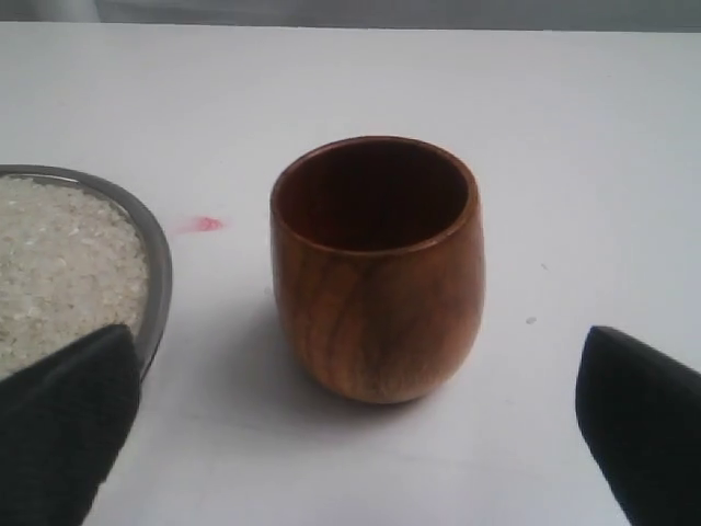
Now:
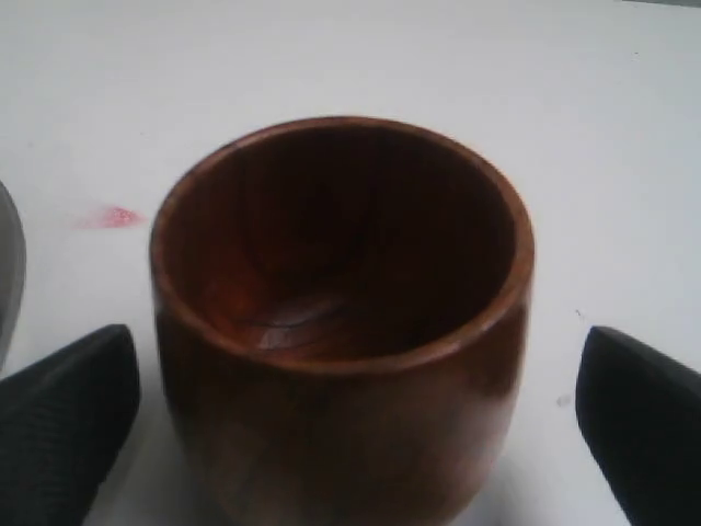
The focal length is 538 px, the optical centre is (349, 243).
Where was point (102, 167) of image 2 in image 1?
[189, 190]
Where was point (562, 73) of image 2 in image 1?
[536, 95]
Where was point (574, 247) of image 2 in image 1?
[542, 222]
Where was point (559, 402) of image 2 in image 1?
[527, 321]
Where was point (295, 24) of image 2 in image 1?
[319, 72]
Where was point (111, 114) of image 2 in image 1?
[187, 152]
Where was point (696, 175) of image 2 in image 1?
[638, 165]
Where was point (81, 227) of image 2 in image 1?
[182, 232]
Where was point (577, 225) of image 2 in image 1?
[545, 207]
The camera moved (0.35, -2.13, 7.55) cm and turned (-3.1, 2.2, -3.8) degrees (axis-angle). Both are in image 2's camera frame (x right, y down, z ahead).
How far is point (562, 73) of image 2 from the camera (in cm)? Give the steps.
Match in image 1: (536, 95)
Lens distortion: small
Without the rotation = (536, 95) rotated by (3.1, -2.2, 3.8) degrees = (526, 78)
Parallax in x = 526 - 562 = -36 px
Pixels from centre = 526 - 349 = 177 px
Depth = (focal length * move right - pixels from centre * move ahead) / parallax = (538 * 0.35 - 177 * 7.55) / (-36) = (188.3 - 1336.35) / (-36) = -1148.05 / (-36) = 31.9 cm
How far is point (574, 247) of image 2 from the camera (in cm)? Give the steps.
Match in image 1: (542, 222)
Lens distortion: small
Without the rotation = (542, 222) rotated by (3.1, -2.2, 3.8) degrees = (521, 205)
Parallax in x = 521 - 574 = -53 px
Pixels from centre = 521 - 349 = 172 px
Depth = (focal length * move right - pixels from centre * move ahead) / parallax = (538 * 0.35 - 172 * 7.55) / (-53) = (188.3 - 1298.6) / (-53) = -1110.3 / (-53) = 20.9 cm
